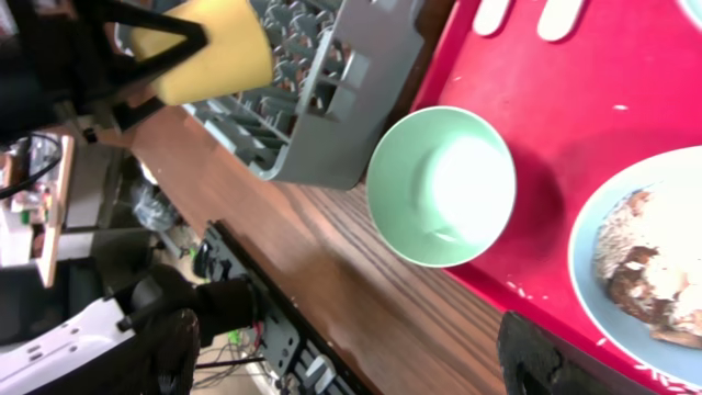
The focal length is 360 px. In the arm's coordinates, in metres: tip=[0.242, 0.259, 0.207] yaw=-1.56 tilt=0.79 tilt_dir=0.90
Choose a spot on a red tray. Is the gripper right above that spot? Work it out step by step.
Red tray: at (588, 99)
Spot straight below the gripper: (527, 252)
Offset right in the image ≈ 0.040 m
Offset up in the image ≈ 0.108 m
Image right, in the arm's axes = (cos(yaw), sin(yaw)) = (cos(-1.56), sin(-1.56)) = (0.011, -1.000)
Image up, in the arm's axes = (-sin(yaw), cos(yaw)) = (1.000, 0.011)
Move = offset right × image right + offset up × image up = 0.040 × (0.011, -1.000) + 0.108 × (1.000, 0.011) = (0.108, -0.039) m
Goal = tip + move = (0.242, 0.259) + (0.108, -0.039) = (0.350, 0.220) m
Distance to move = √(0.108² + (-0.039)²) = 0.115 m
Lined up (within 0.02 m)? 0.115 ≥ 0.02, so no
